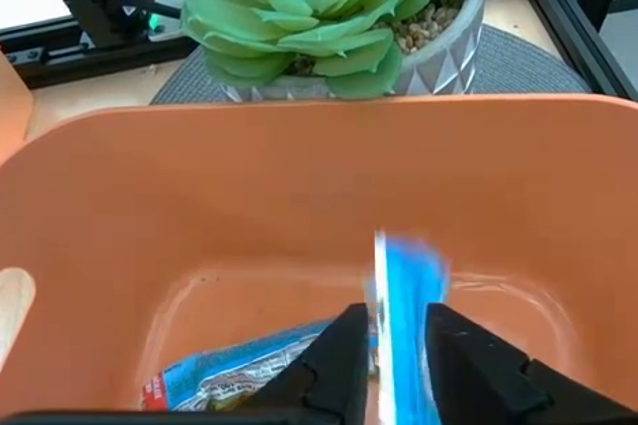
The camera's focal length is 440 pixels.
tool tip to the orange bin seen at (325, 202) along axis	0.10 meters.
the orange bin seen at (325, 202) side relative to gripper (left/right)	Left.
